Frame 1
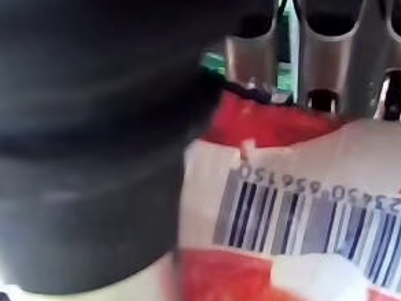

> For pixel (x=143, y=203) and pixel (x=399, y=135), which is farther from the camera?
pixel (x=399, y=135)
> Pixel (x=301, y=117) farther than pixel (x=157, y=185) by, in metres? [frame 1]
0.032
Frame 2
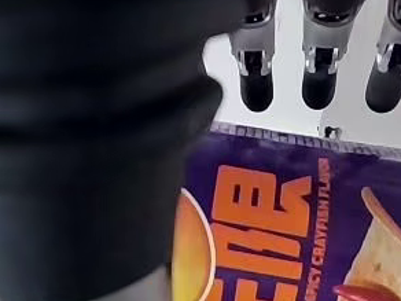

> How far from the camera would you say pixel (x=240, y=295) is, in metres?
0.102
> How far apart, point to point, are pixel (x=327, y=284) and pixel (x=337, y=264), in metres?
0.006
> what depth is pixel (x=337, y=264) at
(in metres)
0.099
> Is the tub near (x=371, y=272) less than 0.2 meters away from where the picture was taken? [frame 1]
Yes
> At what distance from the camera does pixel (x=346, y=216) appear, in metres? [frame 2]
0.100
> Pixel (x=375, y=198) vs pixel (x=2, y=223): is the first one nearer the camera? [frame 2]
No
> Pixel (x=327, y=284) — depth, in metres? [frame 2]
0.099
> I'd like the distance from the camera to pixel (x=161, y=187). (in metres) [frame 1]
0.067
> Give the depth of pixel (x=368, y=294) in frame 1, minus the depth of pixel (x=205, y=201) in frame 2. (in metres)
-0.022
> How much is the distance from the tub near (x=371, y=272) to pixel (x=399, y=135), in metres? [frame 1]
0.032
